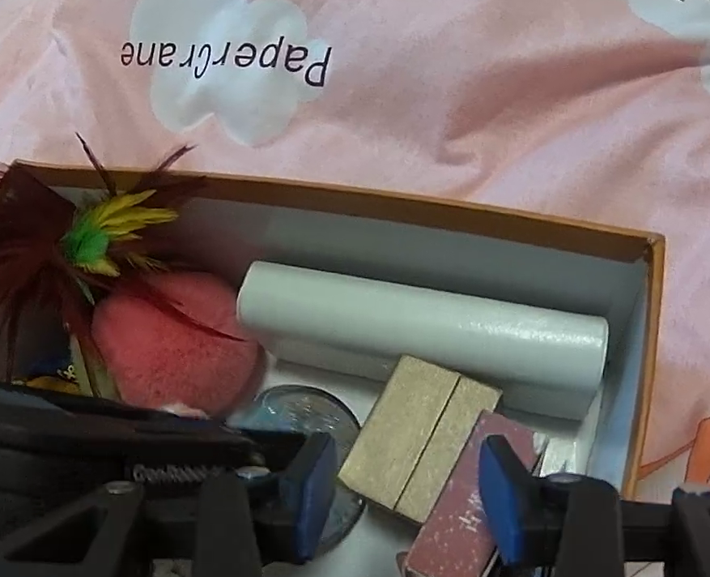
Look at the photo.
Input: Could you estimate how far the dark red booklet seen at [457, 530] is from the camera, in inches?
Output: About 6.7 in.
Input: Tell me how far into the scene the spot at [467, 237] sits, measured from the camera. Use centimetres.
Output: About 20.4 cm.
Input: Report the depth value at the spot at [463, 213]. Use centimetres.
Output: 19.2 cm, roughly.
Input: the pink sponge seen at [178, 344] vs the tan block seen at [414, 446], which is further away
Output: The pink sponge lies farther out.
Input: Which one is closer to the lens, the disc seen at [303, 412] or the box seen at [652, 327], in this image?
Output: I'd say the box.
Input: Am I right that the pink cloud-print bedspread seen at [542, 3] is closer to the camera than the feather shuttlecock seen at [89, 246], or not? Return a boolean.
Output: False
